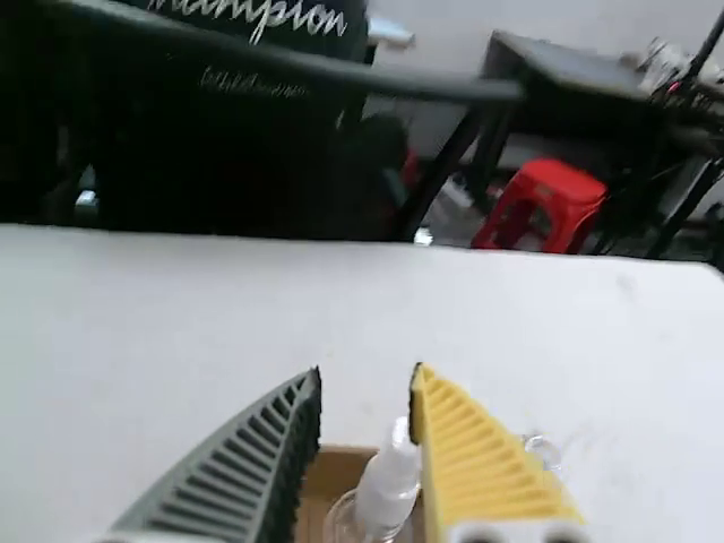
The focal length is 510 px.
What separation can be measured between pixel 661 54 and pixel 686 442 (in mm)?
1750

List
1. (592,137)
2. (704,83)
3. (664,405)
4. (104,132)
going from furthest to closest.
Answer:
(592,137)
(704,83)
(104,132)
(664,405)

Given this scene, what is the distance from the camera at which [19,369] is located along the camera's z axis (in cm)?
35.1

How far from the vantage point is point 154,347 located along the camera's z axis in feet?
1.28

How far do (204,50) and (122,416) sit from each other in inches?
12.01

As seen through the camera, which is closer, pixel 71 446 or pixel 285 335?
pixel 71 446

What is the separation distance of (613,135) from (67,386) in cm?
217.1

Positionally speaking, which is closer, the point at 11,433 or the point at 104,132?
the point at 11,433

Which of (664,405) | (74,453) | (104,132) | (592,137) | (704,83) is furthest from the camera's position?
(592,137)

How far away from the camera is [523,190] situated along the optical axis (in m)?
1.68

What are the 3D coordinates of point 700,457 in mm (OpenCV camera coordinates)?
(280, 154, 423)

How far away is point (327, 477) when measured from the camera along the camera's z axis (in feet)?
1.03

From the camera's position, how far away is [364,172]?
2.063ft

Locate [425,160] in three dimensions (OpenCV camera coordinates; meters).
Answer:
(0.078, -0.140, 0.636)

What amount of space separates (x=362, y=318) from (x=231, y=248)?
0.15 meters

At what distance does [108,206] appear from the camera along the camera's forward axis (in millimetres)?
648

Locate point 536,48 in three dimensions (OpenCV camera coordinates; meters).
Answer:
(0.634, -0.819, 1.875)

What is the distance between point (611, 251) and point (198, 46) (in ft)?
6.80

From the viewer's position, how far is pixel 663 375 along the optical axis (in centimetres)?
49.6

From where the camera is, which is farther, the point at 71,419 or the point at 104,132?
the point at 104,132

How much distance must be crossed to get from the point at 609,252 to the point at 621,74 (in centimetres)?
70.2

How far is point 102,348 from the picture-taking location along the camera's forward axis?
37.8 centimetres

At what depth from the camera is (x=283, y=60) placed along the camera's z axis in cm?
45.1
